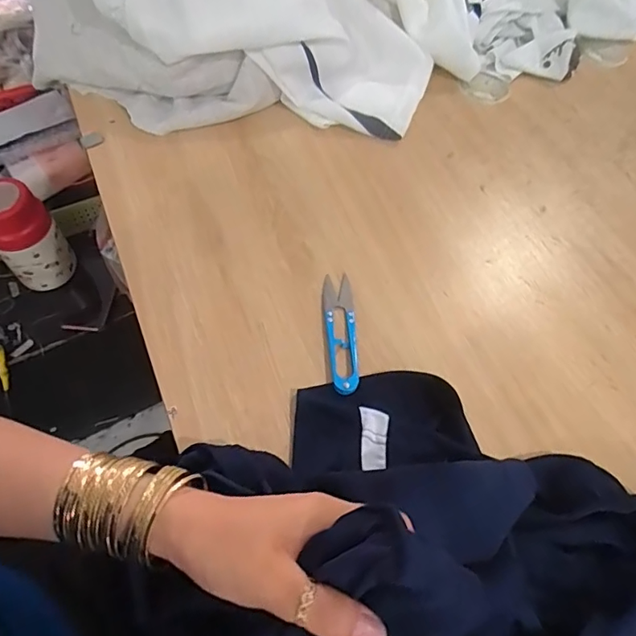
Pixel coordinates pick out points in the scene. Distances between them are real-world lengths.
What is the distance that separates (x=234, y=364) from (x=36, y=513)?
0.604 ft

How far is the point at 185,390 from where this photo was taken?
429 mm

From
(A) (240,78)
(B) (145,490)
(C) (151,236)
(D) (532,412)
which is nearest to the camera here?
(B) (145,490)

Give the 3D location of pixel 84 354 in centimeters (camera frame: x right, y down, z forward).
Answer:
(-39.7, 6.0, 82.8)

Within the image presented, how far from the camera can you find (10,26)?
824 millimetres

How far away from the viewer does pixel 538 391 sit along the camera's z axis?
1.483 ft

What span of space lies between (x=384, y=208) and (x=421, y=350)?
163 mm

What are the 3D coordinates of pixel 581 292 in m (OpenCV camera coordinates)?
(0.259, -0.027, 0.491)

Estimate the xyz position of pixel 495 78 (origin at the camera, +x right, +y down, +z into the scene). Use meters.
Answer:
(0.232, -0.315, 0.625)

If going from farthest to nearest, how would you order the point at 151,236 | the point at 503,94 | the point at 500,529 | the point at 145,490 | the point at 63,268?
the point at 63,268, the point at 503,94, the point at 151,236, the point at 500,529, the point at 145,490

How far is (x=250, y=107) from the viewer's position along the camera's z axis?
571mm

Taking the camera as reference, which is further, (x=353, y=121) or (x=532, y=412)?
(x=353, y=121)

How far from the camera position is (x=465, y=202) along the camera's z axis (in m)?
0.537

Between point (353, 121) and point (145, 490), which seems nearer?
point (145, 490)

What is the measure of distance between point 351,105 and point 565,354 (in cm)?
36.9

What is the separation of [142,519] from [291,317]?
0.756 ft

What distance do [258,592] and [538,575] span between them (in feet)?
0.702

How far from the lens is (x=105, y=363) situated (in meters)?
0.834

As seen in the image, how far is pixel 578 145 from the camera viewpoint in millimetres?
583

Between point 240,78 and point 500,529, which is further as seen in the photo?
point 240,78

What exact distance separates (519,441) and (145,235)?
401mm

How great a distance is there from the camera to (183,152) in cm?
55.7

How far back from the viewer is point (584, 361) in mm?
464
